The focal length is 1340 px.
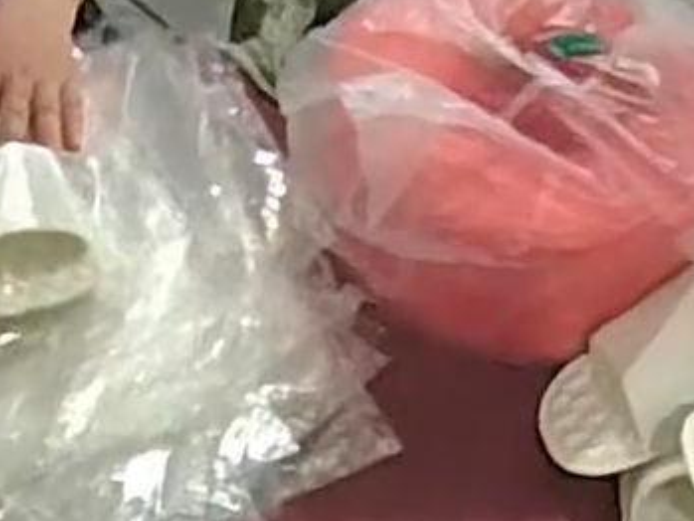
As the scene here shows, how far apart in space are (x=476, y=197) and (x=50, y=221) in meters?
0.265

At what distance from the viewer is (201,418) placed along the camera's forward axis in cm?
79.9

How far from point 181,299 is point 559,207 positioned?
240 mm

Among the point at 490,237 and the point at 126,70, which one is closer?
the point at 490,237

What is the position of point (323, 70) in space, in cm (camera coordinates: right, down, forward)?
(-1.4, -11.8, 85.1)

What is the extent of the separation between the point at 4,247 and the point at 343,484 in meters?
0.251

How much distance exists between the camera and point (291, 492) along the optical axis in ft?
2.600

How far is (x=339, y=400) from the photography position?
2.728 feet

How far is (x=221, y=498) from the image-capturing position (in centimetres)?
77.1

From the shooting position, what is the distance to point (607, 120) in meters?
0.831

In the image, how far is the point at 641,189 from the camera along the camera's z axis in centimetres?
80.0

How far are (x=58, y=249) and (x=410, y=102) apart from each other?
0.237 metres

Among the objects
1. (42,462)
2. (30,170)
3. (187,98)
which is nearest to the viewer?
(42,462)

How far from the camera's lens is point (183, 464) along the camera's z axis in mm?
779

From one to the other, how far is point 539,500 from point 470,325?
0.117m

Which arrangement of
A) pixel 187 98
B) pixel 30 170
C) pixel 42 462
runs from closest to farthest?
pixel 42 462 < pixel 30 170 < pixel 187 98

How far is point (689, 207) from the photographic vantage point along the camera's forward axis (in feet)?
2.627

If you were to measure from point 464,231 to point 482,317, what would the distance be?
0.219ft

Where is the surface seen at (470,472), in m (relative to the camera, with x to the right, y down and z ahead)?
(0.075, 0.129, 0.811)

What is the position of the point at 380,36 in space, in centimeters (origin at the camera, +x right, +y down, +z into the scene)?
(2.2, -14.0, 85.1)

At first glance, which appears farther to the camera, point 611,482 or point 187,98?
point 187,98

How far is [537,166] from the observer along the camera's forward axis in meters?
0.802

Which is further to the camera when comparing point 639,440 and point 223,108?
point 223,108
